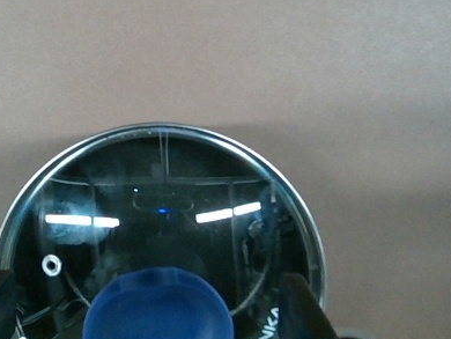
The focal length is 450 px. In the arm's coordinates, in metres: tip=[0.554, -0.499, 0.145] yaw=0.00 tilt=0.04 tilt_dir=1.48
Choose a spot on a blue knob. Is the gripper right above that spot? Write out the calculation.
Blue knob: at (159, 329)
Where the gripper would land: (150, 283)
Error right in the picture ≈ 0.003 m
Error up in the picture ≈ -0.019 m
Picture right, in the arm's axes = (cos(yaw), sin(yaw)) = (cos(0.00), sin(0.00)) = (1.000, 0.000)
Picture up, in the arm's axes = (-sin(yaw), cos(yaw)) = (0.000, 1.000)
Move = error right · picture right + error up · picture up = 0.003 · (1.000, 0.000) + (-0.019) · (0.000, 1.000) = (0.003, -0.019) m
Target = tip + move = (0.554, -0.499) + (0.003, -0.019) = (0.557, -0.518) m
Length of the move = √(0.003² + (-0.019)²) = 0.019 m
Lined up (within 0.02 m)? 0.019 < 0.02, so yes
